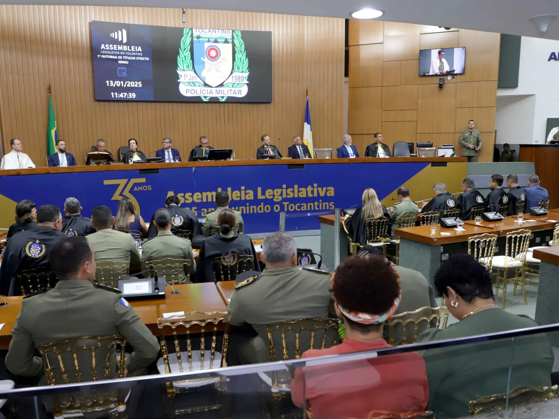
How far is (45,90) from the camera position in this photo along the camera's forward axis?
31.2 ft

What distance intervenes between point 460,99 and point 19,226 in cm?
1087

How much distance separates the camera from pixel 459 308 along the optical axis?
82.3 inches

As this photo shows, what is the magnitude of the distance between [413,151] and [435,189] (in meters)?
5.26

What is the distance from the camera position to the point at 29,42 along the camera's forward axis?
9.27m

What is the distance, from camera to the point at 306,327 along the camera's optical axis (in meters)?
2.34

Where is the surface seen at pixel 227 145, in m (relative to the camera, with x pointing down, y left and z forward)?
(-1.55, 1.25, 11.24)

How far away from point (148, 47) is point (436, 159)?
21.1ft

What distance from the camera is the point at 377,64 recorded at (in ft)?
41.6

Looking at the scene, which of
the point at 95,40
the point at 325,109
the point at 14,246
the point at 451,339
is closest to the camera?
the point at 451,339

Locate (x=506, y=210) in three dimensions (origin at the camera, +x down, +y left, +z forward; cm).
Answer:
(1, -348, 734)

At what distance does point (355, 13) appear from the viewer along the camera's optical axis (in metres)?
4.69

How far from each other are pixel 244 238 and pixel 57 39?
7.77m

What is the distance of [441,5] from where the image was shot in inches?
168

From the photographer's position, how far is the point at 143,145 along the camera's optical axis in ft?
34.4

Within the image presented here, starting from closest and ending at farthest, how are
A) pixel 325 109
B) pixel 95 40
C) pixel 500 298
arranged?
pixel 500 298 < pixel 95 40 < pixel 325 109

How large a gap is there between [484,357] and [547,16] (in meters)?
4.06

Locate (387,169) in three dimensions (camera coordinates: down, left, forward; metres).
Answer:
(-0.75, -2.00, 8.83)

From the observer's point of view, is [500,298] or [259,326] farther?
[500,298]

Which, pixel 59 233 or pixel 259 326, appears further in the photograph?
pixel 59 233

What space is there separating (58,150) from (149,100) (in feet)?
7.48

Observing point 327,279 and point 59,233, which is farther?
point 59,233

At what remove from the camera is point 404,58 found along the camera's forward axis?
12404 millimetres
